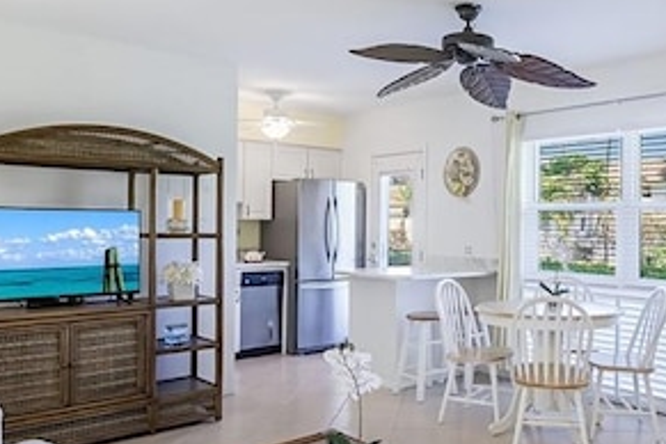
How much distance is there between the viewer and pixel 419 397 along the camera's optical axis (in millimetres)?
4663

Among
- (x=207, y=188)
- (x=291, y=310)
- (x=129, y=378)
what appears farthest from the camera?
(x=291, y=310)

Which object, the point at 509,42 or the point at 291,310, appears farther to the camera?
the point at 291,310

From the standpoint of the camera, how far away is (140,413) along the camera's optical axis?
4207 mm

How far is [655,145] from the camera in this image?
4.20 meters

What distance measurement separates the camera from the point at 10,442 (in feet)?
12.6

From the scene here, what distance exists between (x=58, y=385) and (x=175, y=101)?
6.52 feet

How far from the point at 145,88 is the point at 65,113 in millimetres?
526

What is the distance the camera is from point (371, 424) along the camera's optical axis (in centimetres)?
415

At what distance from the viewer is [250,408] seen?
4.63m

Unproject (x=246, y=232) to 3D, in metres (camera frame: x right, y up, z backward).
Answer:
(-0.82, -0.11, -6.92)

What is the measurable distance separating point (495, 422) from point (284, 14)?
2.74m

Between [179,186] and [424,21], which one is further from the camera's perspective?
[179,186]

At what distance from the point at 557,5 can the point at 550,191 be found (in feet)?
6.49

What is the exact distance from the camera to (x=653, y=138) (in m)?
4.21

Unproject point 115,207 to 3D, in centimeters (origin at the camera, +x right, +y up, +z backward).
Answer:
(-137, 10, -463)

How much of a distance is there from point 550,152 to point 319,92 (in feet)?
6.90

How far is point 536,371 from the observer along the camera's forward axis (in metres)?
3.53

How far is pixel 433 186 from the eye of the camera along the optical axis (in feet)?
19.3

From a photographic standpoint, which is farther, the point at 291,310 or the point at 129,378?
the point at 291,310

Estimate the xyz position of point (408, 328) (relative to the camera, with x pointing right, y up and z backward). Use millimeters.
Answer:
(615, -823, -4957)

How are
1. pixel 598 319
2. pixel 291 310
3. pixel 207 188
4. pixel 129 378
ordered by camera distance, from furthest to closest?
1. pixel 291 310
2. pixel 207 188
3. pixel 129 378
4. pixel 598 319

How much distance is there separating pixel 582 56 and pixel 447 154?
174cm
